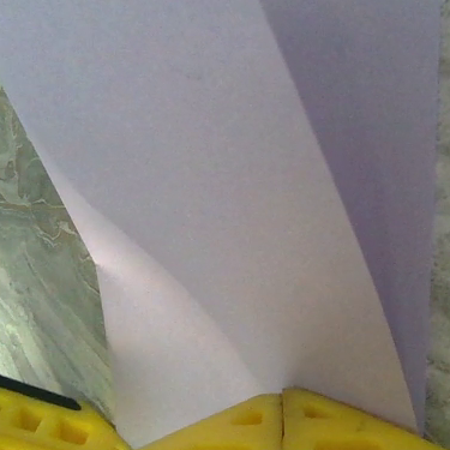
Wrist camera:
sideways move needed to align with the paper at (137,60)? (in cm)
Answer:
To line the gripper up with the paper at (137,60), it needs to move 3 cm left.
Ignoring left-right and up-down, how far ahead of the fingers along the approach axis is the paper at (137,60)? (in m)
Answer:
Only counting the approach direction, the paper at (137,60) is forward of the fingertip plane by 0.04 m.
